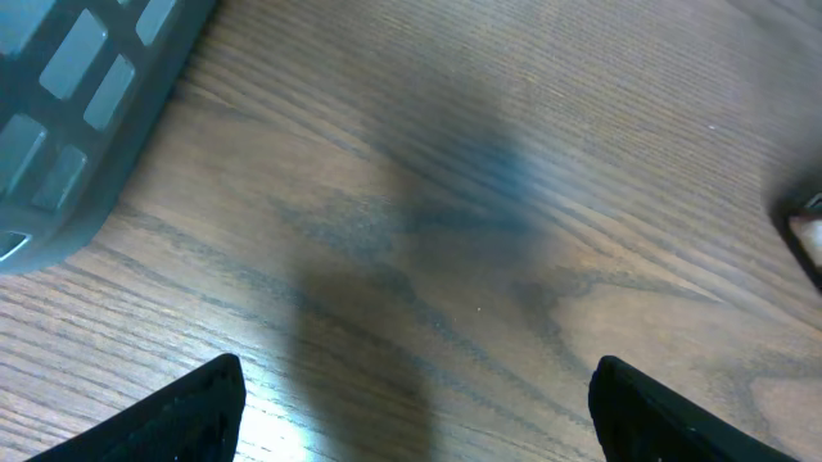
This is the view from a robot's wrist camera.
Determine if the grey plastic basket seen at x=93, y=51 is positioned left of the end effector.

Yes

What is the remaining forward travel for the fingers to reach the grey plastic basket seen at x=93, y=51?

72 millimetres

